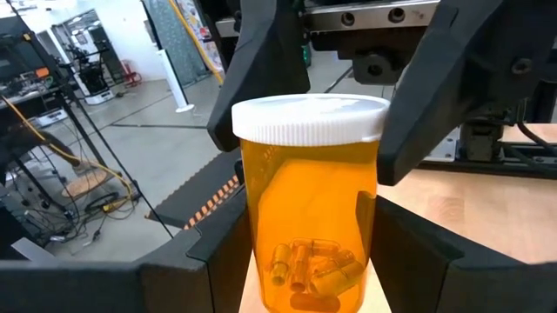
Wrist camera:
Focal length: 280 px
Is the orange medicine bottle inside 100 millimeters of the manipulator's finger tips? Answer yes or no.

yes

